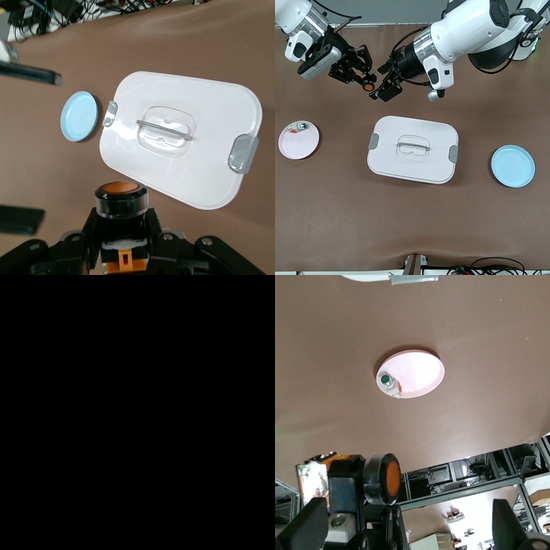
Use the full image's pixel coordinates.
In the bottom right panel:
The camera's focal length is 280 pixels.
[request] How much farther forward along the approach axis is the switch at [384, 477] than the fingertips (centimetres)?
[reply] 9.6 cm
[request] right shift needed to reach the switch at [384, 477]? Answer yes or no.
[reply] No
